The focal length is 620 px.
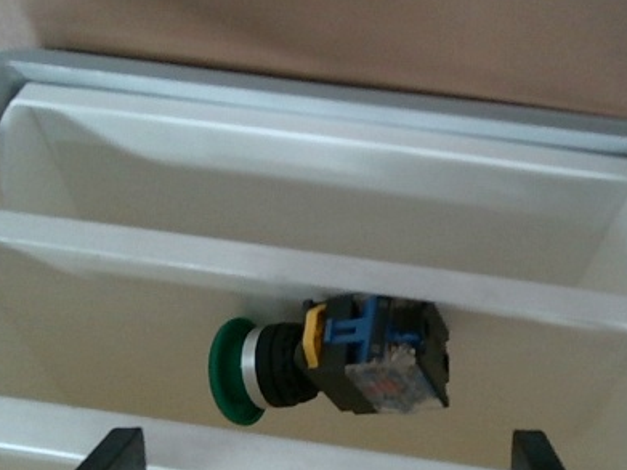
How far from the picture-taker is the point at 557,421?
0.23m

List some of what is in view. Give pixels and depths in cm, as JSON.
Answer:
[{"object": "green-capped button", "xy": [331, 358], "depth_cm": 19.9}]

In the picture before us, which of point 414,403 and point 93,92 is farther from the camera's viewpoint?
point 93,92

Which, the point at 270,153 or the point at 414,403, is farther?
the point at 270,153

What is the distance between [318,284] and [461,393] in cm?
7.2

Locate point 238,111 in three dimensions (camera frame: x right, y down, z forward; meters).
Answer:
(-0.030, -0.050, 0.254)

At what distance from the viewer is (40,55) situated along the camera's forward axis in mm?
264

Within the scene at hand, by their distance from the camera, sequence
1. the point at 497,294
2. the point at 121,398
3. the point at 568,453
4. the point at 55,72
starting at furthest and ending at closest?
1. the point at 121,398
2. the point at 55,72
3. the point at 568,453
4. the point at 497,294

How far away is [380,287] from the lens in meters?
0.20

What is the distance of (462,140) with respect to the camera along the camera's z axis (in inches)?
9.45

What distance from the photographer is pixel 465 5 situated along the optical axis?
0.21m

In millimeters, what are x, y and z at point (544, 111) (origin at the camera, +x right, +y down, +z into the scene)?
(91, -49, 238)

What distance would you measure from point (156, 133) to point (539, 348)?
172 mm

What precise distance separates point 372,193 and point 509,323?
0.09 meters

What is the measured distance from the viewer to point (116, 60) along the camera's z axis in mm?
262

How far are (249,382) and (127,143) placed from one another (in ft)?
0.39

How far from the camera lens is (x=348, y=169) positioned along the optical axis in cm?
25.9

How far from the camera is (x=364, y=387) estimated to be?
20.3 cm
